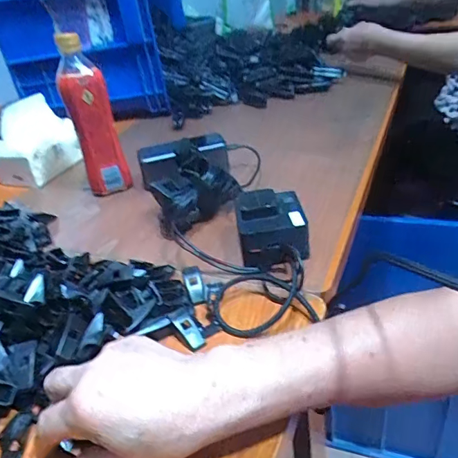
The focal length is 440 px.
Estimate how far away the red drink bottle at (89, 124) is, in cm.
61.7
